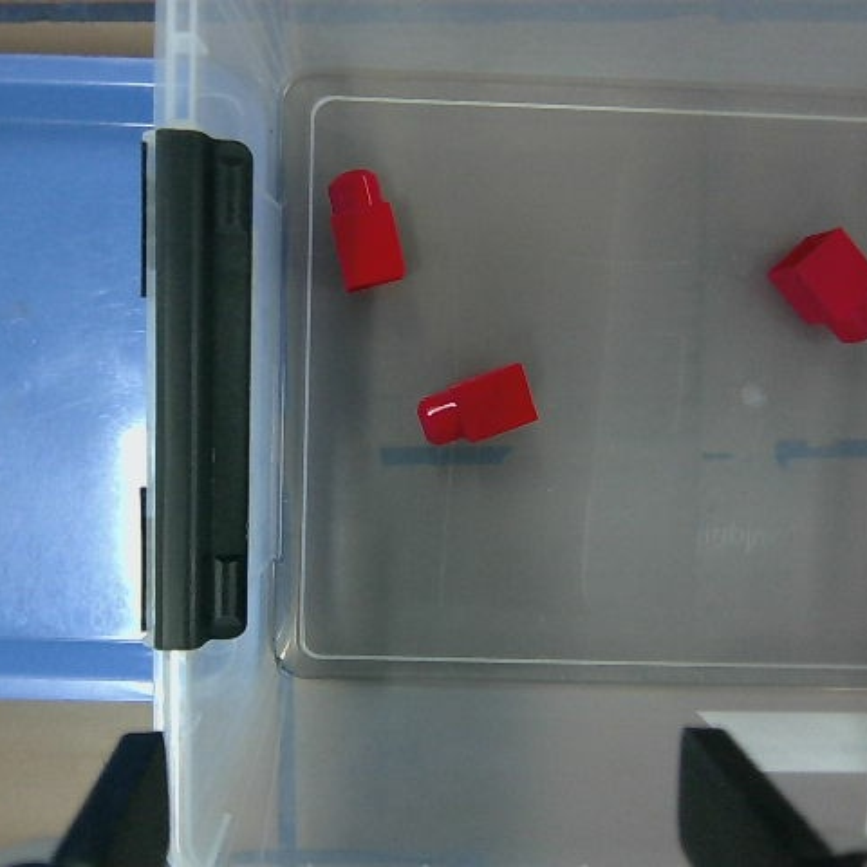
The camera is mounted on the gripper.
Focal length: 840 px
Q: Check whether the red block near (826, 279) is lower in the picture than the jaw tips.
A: nope
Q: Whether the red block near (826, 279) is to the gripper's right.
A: yep
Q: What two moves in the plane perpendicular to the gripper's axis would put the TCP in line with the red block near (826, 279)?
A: 0.226 meters to the right, then 0.110 meters up
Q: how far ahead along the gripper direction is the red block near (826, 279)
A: roughly 0.283 meters
